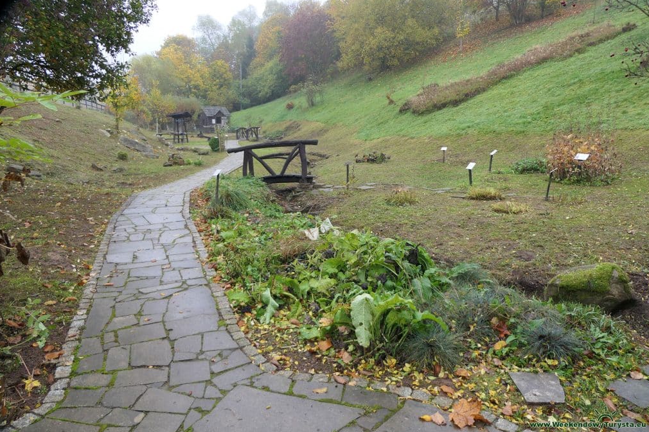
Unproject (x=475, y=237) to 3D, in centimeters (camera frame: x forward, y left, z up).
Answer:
(592, -229, -33)

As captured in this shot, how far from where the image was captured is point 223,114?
3859cm

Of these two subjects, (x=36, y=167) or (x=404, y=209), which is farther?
(x=36, y=167)

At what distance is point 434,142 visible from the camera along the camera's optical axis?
15.6 meters

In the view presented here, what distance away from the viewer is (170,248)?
597cm

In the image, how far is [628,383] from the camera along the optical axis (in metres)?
2.97

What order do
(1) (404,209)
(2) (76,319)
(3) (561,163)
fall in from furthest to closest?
(3) (561,163) → (1) (404,209) → (2) (76,319)

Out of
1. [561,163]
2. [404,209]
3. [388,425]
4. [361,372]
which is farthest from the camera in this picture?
[561,163]

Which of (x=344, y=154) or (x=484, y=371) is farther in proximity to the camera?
(x=344, y=154)

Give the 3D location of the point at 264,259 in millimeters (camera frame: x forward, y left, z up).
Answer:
(5081, 784, -562)

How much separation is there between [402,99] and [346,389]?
2266 cm

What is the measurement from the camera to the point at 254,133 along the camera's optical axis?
31600 millimetres

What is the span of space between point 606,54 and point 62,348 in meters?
19.6

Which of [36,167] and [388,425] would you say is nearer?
[388,425]

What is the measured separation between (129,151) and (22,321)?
1627cm

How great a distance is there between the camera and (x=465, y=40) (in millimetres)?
30038

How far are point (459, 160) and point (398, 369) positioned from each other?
36.5 ft

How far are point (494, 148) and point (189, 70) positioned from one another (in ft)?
144

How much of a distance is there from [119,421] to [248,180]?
7.72m

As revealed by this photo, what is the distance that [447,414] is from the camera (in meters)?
2.62

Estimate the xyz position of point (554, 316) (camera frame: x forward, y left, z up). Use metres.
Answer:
(3.62, -2.14, -0.94)

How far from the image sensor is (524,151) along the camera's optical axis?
12.1 metres

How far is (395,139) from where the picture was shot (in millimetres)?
17874
